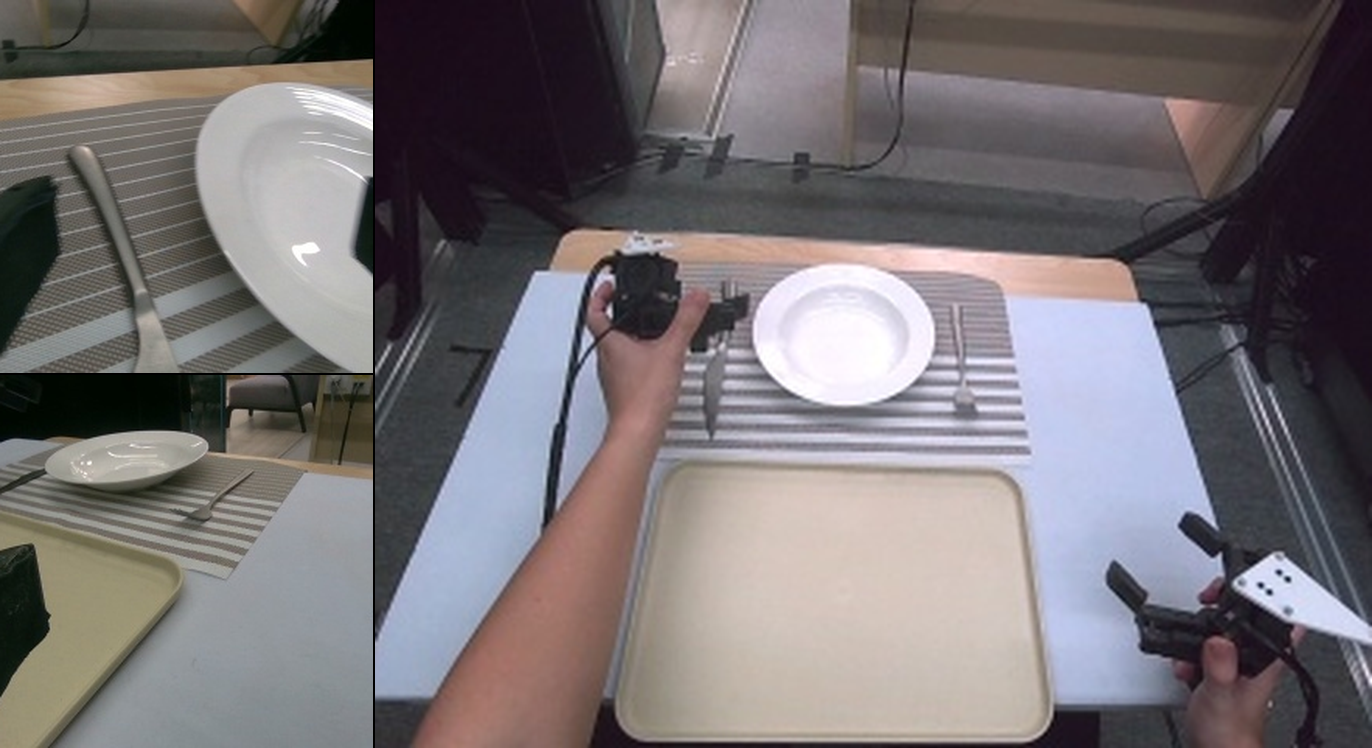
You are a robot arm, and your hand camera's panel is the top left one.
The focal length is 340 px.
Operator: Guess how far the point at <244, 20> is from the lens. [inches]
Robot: Roughly 75.6 in.
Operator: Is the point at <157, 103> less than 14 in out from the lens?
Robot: yes
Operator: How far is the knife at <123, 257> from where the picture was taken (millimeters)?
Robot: It's about 186 mm away.
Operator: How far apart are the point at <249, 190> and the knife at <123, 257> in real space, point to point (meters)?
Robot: About 0.088 m, straight-line.
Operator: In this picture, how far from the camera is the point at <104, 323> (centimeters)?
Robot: The camera is 16.4 cm from the point at <104, 323>.
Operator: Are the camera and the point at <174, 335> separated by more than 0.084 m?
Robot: yes
